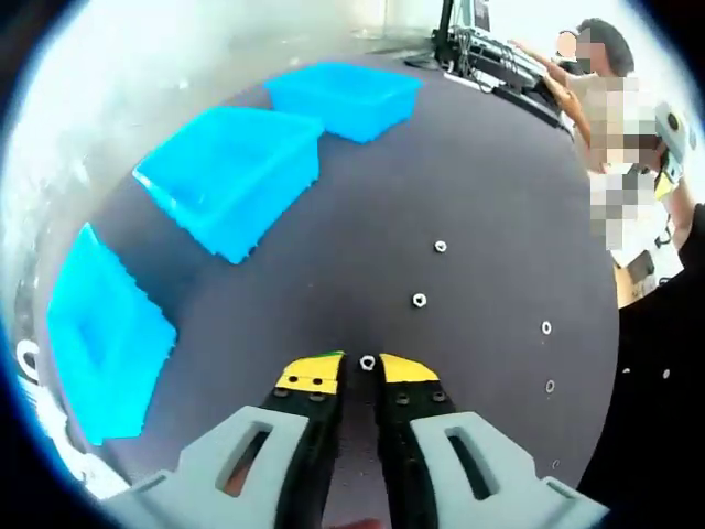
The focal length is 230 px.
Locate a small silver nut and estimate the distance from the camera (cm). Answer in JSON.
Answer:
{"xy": [367, 362], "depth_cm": 12.1}

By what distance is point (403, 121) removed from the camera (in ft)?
0.855

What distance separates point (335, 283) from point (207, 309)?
0.091 m

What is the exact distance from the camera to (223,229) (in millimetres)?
125

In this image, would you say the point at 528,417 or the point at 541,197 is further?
the point at 541,197

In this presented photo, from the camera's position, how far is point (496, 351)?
0.123 m

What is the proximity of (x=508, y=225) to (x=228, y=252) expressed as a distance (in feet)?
0.740

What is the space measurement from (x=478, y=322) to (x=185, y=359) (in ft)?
0.640

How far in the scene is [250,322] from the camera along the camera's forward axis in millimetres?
130

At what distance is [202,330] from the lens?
0.123 m

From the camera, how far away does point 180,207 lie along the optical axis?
0.114m

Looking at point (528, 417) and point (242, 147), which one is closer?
point (528, 417)

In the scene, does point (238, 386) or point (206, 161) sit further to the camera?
point (206, 161)

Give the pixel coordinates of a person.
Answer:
(609, 105)

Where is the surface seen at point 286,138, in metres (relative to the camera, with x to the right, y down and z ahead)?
(-0.062, -0.100, 0.177)

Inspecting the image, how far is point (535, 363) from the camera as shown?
0.116 metres

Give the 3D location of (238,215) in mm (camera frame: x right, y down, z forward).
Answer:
(-76, -25, 132)

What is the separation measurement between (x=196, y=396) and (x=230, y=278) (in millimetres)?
86

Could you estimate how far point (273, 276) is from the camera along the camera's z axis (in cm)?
14.7

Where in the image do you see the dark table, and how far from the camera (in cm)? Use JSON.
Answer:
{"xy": [485, 187], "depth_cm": 20.2}
